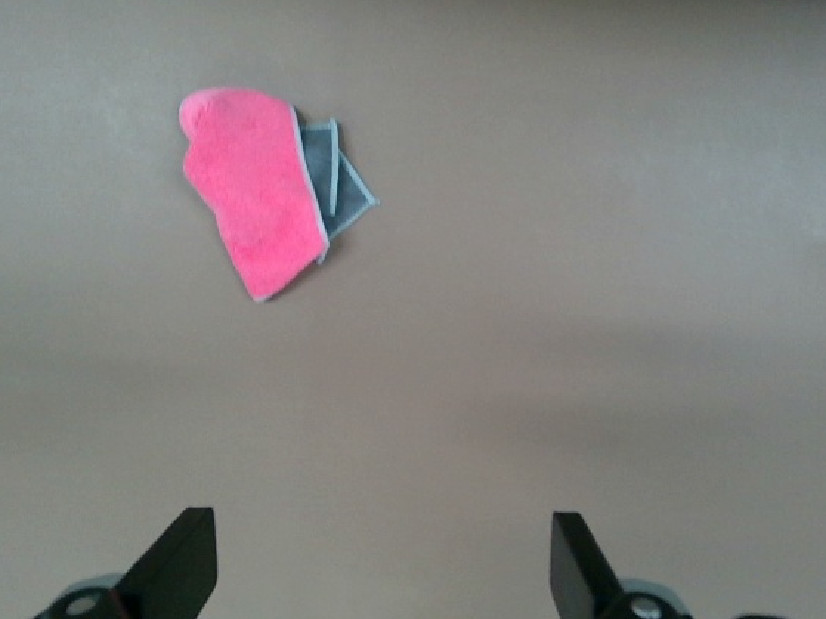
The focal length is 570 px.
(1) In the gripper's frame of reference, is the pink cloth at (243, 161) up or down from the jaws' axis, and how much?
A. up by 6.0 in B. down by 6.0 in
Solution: A.
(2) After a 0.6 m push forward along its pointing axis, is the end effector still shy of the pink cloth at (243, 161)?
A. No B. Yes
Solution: A.
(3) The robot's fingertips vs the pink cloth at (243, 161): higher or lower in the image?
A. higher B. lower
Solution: B.
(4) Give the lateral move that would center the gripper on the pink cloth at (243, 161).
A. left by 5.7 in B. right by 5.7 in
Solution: A.
